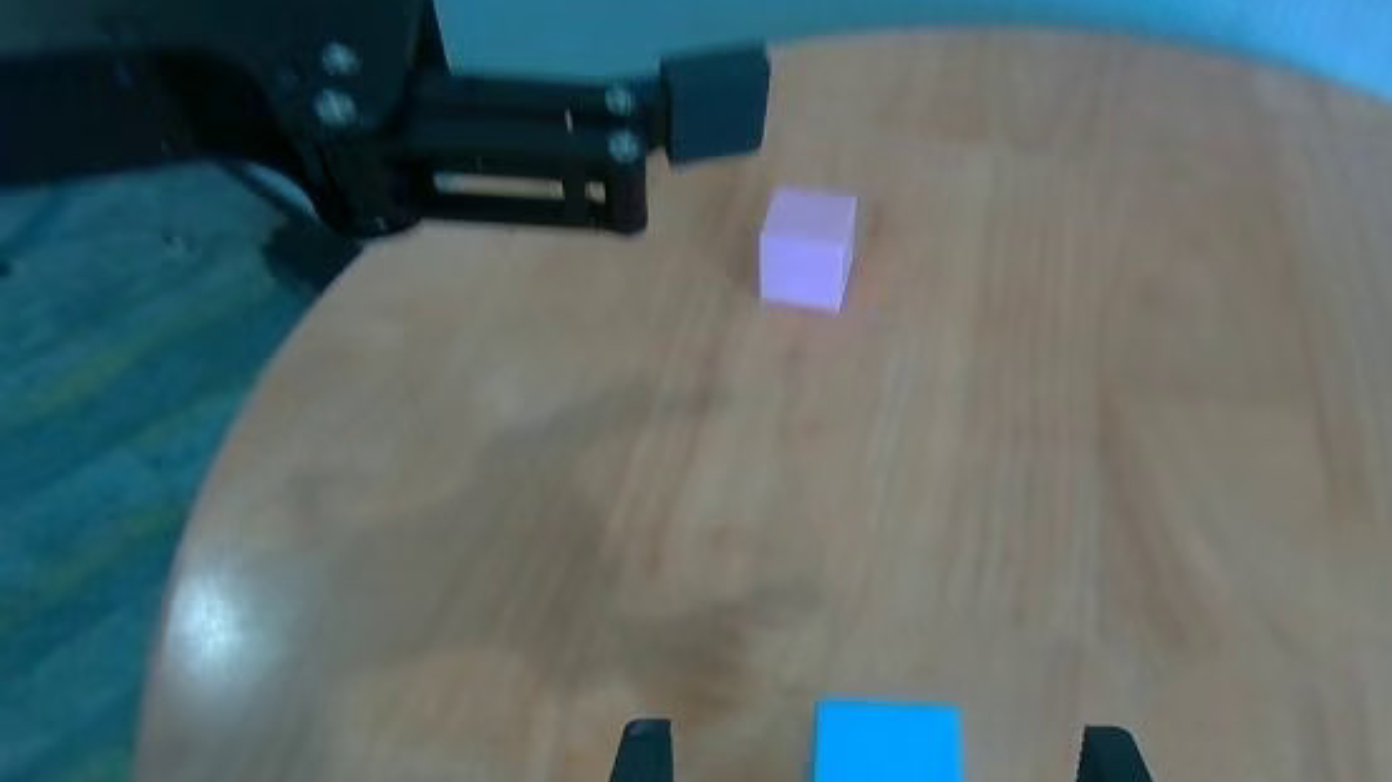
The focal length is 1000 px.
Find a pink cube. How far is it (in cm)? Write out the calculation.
Location: (810, 228)
Edges: (797, 303), (817, 189)
Size in the image = sqrt((817 - 797)^2 + (303 - 189)^2) = 116 px
True size ≈ 4.2 cm
Distance from the camera = focal length * true size / size in the image = 1000 * 4.2 / 116 = 36.2 cm
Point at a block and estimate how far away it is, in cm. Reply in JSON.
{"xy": [888, 758], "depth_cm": 20.4}
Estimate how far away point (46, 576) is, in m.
1.231
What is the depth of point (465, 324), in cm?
36.0
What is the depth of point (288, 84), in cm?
14.5
